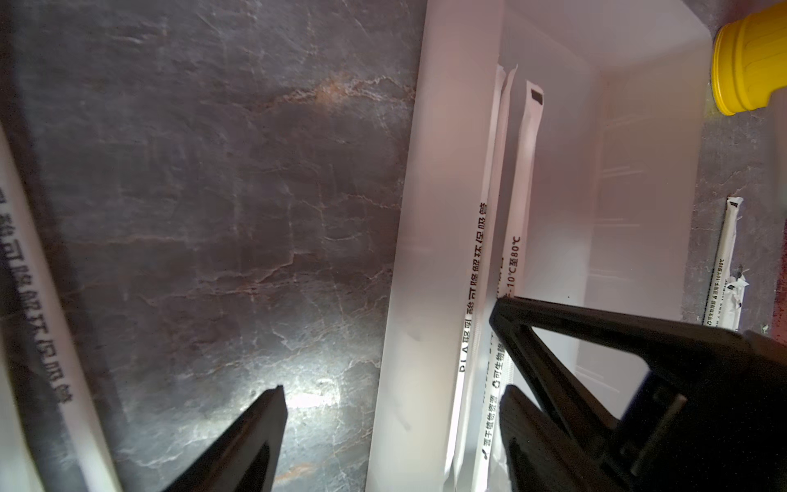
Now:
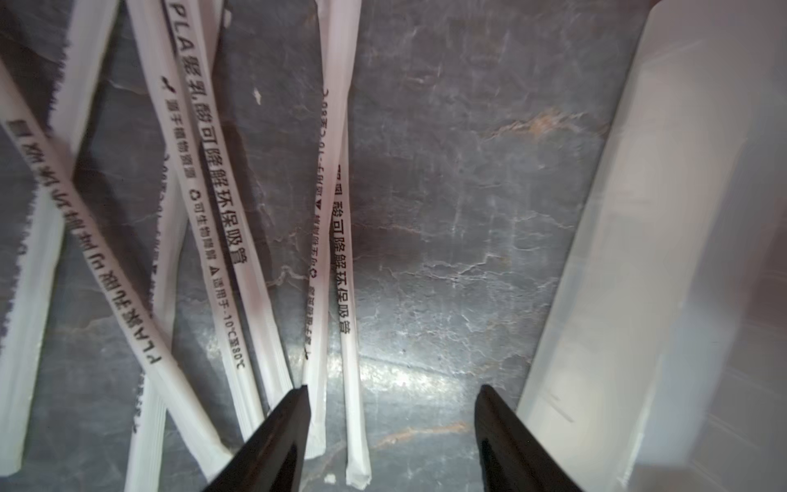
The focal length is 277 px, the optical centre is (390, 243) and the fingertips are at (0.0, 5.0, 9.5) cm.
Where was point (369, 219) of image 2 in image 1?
[88, 232]
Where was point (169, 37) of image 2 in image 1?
out of view
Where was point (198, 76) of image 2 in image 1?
out of view
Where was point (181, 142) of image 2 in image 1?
out of view
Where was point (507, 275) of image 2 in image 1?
[326, 272]
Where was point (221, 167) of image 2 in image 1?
out of view
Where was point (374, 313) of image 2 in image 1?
[128, 360]
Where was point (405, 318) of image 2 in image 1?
[184, 355]
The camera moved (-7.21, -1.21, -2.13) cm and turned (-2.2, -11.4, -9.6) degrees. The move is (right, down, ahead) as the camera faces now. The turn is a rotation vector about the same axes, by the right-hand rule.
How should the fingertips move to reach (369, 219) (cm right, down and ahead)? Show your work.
Same point in image 1: (88, 232)
Lens distortion: small
Corrected for the turn = (88, 232) rotated by (2.2, 11.4, 9.6) degrees = (193, 186)
Shift in x = 193 - 369 = -176 px
Pixels from centre = 193 - 390 = -197 px
Depth = (focal length * move right - pixels from centre * move ahead) / shift = (277 * (-7.21) - (-197) * (-2.13)) / (-176) = (-1997.17 - 419.61) / (-176) = -2416.78 / (-176) = 13.7 cm
Right of the camera = (x - centre x) * depth / focal length = (369 - 390) * 13.7 / 277 = -1.0 cm
Down from the camera = (y - centre y) * depth / focal length = (219 - 243) * 13.7 / 277 = -1.2 cm
From the fingertips = (right, down, depth) - fingertips = (-1.0, -1.2, 13.7) - (0.0, 5.0, 9.5) = (-1.0, -6.2, 4.2) cm
Would the fingertips close on that exact spot? no
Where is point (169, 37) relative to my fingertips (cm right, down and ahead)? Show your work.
Same point in image 1: out of view, so can't triangulate
Estimated depth ~ 10.0 cm
Right of the camera ~ -8.0 cm
Down from the camera ~ -7.0 cm
From the fingertips = (right, down, depth) - fingertips = (-8.0, -7.0, 10.0) - (0.0, 5.0, 9.5) = (-8.0, -12.0, 0.5) cm
Would the fingertips close on that exact spot? no
